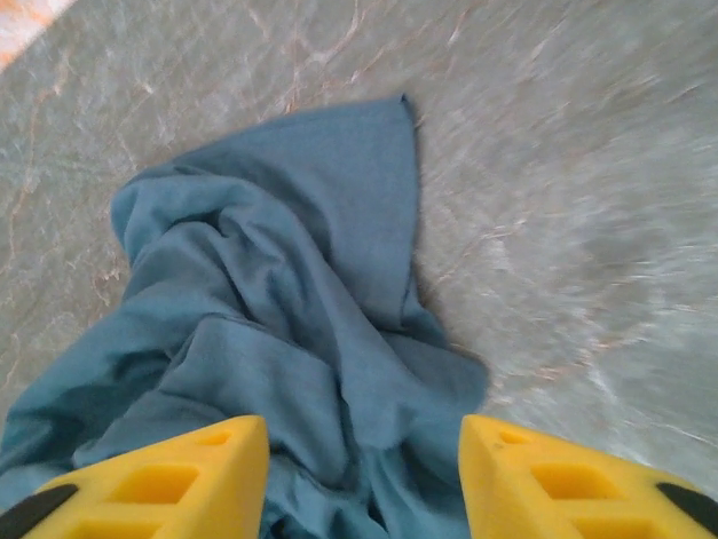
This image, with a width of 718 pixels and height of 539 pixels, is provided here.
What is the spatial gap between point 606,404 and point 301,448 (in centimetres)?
12.6

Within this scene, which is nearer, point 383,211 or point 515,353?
point 515,353

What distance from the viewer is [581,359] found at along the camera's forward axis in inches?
7.23

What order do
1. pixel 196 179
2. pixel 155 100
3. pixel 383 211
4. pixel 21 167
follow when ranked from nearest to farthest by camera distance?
pixel 383 211, pixel 196 179, pixel 155 100, pixel 21 167

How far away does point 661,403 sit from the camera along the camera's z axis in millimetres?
170

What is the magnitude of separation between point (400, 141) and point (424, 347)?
9.8 centimetres

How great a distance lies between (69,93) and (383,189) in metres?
0.296

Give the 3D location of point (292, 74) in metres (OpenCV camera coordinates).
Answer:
(-0.037, -0.108, 0.247)

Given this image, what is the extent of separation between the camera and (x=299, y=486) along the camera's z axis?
18.6 cm

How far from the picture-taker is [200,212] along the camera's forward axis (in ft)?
0.822

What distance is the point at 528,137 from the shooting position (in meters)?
0.189

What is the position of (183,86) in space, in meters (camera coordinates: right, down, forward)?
(-0.114, -0.120, 0.290)

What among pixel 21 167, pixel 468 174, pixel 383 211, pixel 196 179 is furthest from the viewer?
pixel 21 167

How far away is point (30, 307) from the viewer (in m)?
0.405

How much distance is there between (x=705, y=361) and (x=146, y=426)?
0.221 m

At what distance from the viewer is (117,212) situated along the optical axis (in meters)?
0.273

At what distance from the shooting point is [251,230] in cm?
22.7

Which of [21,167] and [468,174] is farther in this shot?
[21,167]

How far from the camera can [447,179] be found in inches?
8.16

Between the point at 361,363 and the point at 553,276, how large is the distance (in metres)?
0.089

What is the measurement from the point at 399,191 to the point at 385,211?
0.012 meters

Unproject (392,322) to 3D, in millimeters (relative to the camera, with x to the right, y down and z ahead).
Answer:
(15, 24, 208)

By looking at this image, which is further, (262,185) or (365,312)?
(262,185)
